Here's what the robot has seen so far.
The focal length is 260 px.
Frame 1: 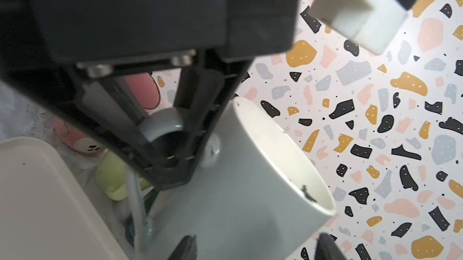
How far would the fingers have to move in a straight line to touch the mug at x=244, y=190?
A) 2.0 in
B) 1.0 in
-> B
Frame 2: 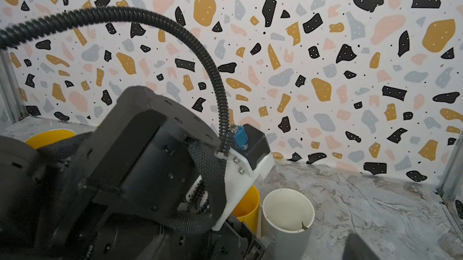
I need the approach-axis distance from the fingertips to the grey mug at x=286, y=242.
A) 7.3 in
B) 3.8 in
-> A
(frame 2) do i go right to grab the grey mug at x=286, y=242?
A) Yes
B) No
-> A
